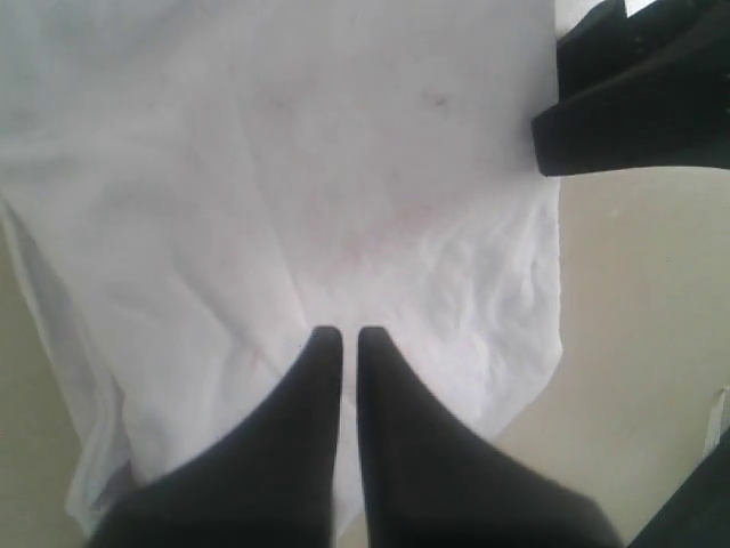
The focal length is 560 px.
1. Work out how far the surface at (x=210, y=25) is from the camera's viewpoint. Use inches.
Somewhere near 6.7 in.
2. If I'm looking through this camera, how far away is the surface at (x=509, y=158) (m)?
0.252 m or so.
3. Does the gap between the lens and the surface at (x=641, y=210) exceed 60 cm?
No
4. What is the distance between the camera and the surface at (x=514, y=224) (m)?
Depth: 0.257 m.
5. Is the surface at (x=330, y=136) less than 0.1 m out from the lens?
No
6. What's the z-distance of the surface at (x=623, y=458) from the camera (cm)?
I'd say 34.4 cm.
